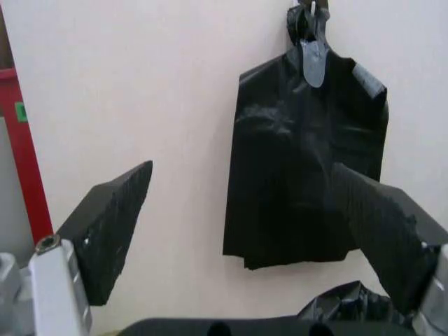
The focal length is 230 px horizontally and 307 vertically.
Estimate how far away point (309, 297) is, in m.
0.620
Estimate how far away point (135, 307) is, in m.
0.594
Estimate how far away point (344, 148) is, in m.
0.481
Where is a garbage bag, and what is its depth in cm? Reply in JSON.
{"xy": [295, 129], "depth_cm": 45.8}
